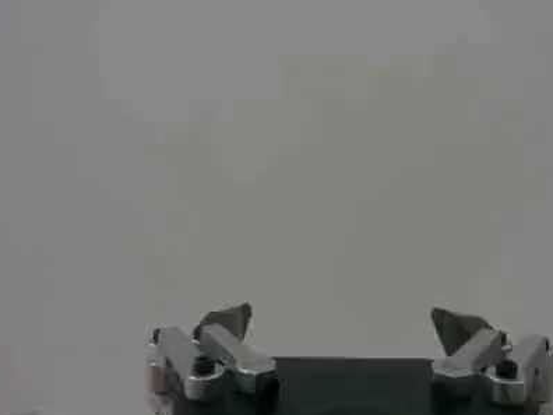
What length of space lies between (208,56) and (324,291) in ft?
1.362

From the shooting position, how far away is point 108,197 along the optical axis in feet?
2.451

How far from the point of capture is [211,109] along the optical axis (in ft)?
2.439

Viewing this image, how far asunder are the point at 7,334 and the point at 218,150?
16.89 inches

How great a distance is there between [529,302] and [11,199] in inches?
32.34

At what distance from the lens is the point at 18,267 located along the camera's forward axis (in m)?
0.754

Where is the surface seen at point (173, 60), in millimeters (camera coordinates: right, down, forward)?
(-162, -235, 752)

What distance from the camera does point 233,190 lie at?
0.731m

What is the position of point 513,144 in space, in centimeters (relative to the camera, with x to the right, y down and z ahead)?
(39.0, -10.3, 72.2)

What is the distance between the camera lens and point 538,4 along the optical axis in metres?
0.769

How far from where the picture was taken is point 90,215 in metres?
0.748

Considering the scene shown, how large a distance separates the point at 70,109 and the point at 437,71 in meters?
0.600

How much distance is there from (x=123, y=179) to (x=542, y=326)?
2.243 feet

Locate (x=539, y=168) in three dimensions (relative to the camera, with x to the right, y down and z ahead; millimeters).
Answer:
(430, -64, 712)

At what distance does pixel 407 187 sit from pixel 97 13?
1.881 ft

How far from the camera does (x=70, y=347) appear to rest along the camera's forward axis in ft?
2.412

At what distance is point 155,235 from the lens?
73.6cm

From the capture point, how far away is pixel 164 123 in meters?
0.747
